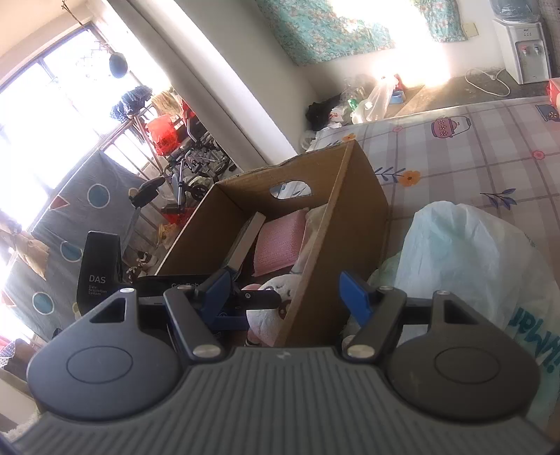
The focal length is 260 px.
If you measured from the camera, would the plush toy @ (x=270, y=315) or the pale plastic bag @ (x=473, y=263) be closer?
The pale plastic bag.

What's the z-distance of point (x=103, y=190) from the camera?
1972 mm.

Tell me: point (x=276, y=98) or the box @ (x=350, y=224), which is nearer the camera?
The box @ (x=350, y=224).

